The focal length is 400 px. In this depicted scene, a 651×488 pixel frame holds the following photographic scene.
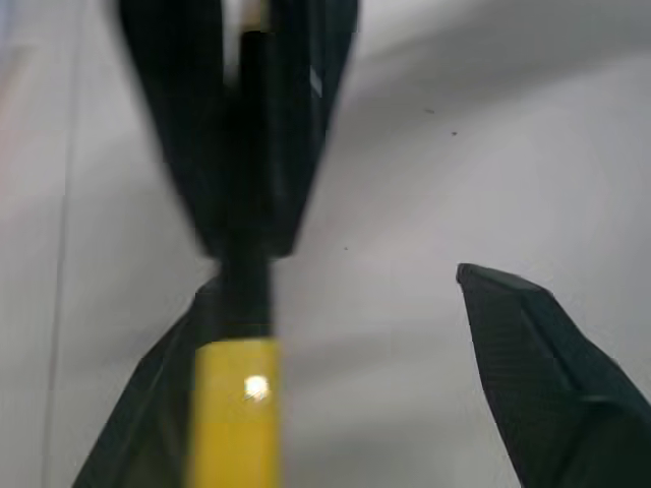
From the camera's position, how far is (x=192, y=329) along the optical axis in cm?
7.6

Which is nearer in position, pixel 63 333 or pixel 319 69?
pixel 319 69

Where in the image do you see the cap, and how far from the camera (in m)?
(236, 408), 0.055 m

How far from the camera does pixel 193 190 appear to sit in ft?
0.225

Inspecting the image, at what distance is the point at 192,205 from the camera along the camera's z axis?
0.226 ft

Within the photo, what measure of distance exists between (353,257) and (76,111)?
9.00 inches

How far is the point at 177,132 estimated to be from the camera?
6.5 centimetres

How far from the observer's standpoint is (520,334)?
6.9 cm

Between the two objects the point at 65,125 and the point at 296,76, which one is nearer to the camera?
the point at 296,76

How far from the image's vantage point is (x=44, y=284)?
0.735 feet

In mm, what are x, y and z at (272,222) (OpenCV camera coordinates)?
(-10, -4, 73)

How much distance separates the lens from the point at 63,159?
258 mm

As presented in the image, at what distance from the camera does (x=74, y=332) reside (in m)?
0.207

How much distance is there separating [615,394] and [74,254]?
0.823 ft

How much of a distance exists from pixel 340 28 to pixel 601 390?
0.069 metres

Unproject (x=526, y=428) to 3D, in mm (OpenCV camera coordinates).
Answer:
(33, 30, 66)

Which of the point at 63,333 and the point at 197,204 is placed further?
the point at 63,333

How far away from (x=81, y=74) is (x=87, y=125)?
0.169 ft
